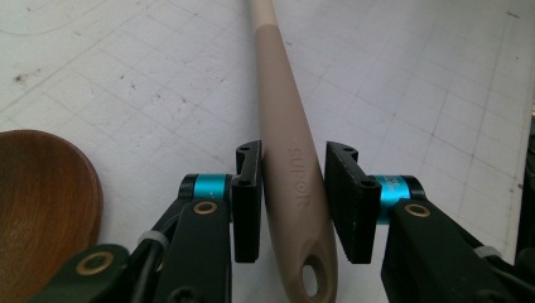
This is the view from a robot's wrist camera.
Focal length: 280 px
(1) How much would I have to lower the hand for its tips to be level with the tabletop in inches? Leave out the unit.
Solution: 0.9
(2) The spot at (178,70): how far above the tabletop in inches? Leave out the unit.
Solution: 0.0
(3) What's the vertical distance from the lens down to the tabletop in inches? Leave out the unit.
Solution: 4.9
